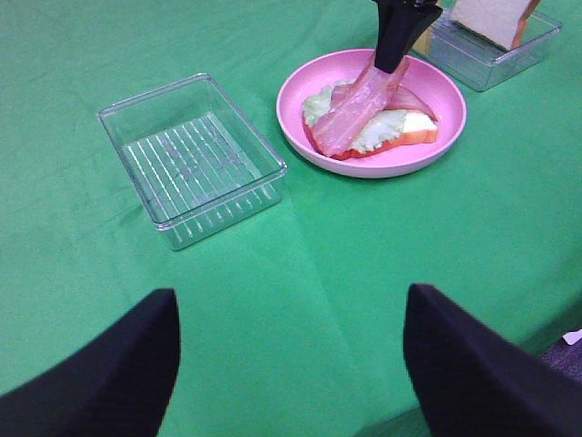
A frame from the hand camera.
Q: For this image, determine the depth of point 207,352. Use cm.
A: 37.1 centimetres
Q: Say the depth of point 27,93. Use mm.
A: 601 millimetres
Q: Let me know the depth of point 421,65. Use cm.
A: 55.0 centimetres
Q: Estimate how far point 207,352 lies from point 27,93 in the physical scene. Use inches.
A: 18.0 inches
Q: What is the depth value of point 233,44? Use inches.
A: 25.8 inches
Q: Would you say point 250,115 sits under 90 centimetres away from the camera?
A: yes
